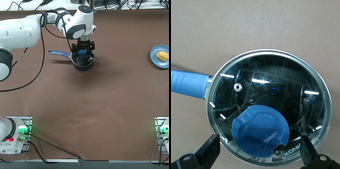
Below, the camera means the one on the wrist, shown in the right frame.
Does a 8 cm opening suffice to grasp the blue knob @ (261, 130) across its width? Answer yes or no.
Yes.
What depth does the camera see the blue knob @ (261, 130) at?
Roughly 14.4 cm.
